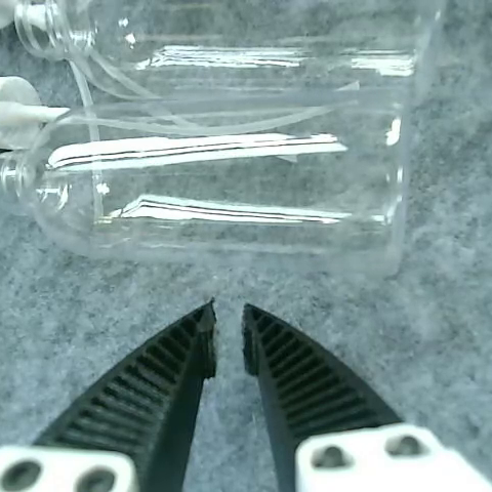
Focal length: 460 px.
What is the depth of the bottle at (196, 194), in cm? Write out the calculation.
Real size ≈ 4.8 cm
Edges: (195, 260), (198, 100)
Apparent size = √((198 - 195)² + (260 - 100)²) = 160 px
Distance from the camera = focal length · real size / apparent size = 460 · 4.8 / 160 = 13.8 cm
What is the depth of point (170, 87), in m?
0.142
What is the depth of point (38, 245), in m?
0.151
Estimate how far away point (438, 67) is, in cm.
12.2
